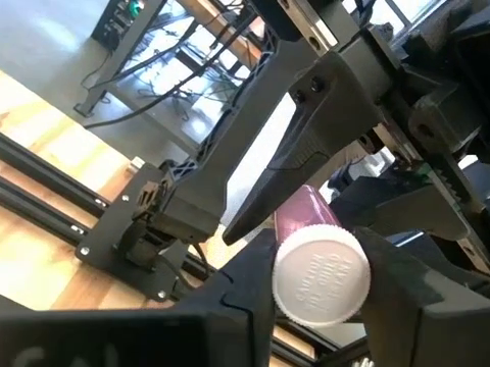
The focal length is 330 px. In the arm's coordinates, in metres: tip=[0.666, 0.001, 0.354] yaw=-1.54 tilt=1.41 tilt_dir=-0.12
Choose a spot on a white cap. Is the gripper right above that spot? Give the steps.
White cap: pixel (321, 275)
Spot straight below the gripper: (311, 244)
Error right in the image ≈ -0.009 m, ignoring height (the point only appears right of the landing spot because of the viewpoint)
Error up in the image ≈ -0.025 m
Image right, in the arm's axes = (cos(yaw), sin(yaw)) = (cos(-1.54), sin(-1.54)) = (0.031, -1.000)
Image up, in the arm's axes = (-sin(yaw), cos(yaw)) = (1.000, 0.031)
Move = error right × image right + error up × image up = -0.009 × (0.031, -1.000) + (-0.025) × (1.000, 0.031) = (-0.025, 0.008) m
New position = tip + move = (0.666, 0.001) + (-0.025, 0.008) = (0.641, 0.009) m
Length of the move = √((-0.025)² + 0.008²) = 0.026 m
Lined up (within 0.02 m)? 0.026 ≥ 0.02, so no
